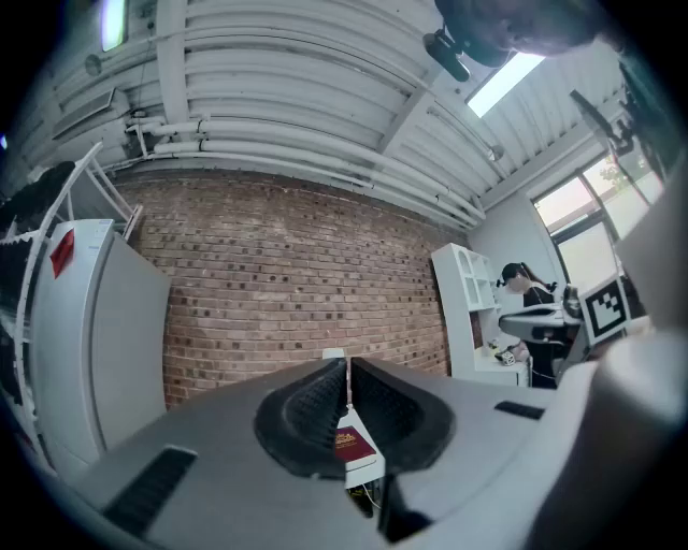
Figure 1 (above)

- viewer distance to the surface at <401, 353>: 45.2 inches.
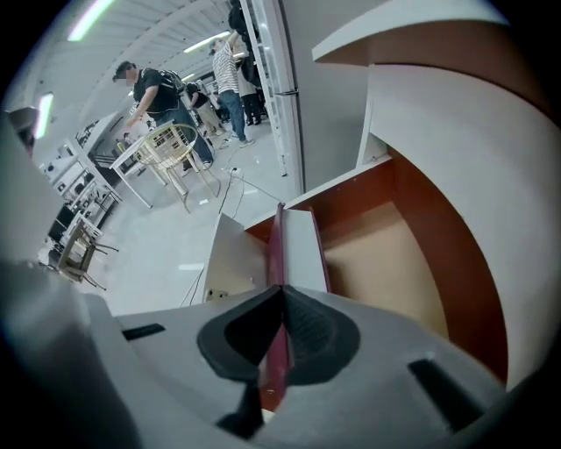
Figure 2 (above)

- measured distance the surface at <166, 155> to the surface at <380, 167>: 61.1 inches.
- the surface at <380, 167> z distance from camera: 6.0 inches.
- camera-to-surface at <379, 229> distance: 7.7 inches.
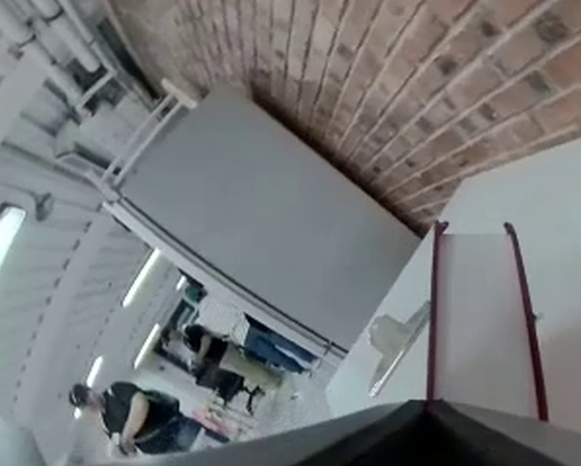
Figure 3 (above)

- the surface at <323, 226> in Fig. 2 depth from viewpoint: 9.6 inches.
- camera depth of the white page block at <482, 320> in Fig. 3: 4.1 inches.
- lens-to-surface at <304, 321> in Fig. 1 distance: 38.2 inches.
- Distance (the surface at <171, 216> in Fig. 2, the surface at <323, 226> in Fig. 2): 64.2 inches.
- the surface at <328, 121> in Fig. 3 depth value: 36.0 inches.
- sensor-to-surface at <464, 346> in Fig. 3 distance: 4.0 inches.
